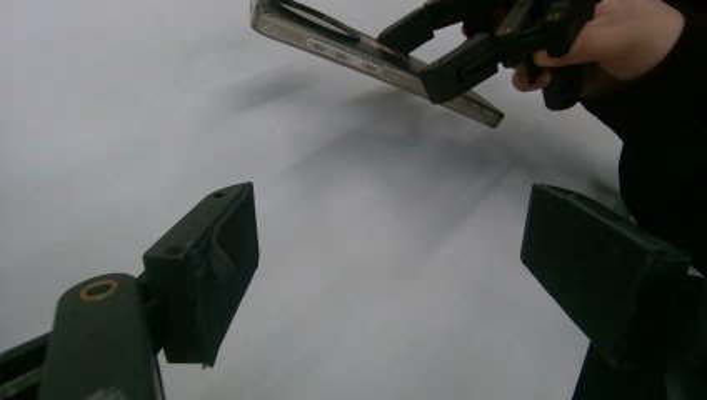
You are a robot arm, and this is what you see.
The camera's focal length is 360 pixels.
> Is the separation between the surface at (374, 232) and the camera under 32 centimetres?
Yes
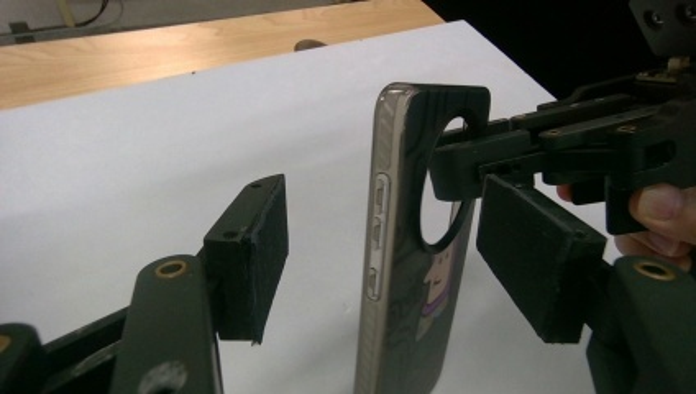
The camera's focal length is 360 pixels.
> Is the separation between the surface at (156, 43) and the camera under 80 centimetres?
Yes
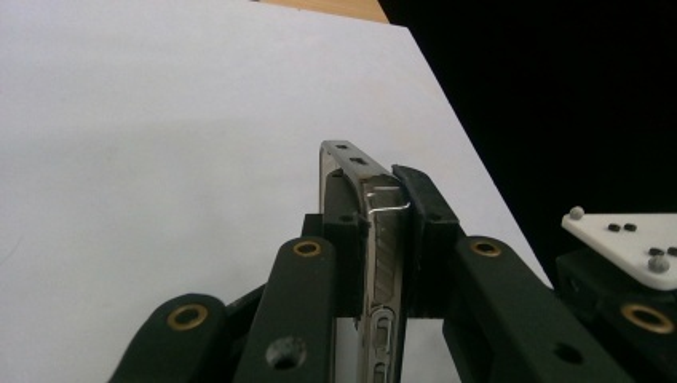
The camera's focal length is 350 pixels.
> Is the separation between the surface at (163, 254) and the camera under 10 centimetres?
No
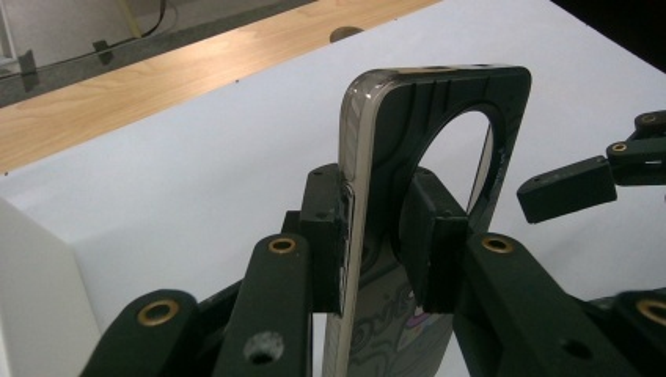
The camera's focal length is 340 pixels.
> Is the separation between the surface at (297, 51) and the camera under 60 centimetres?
Yes
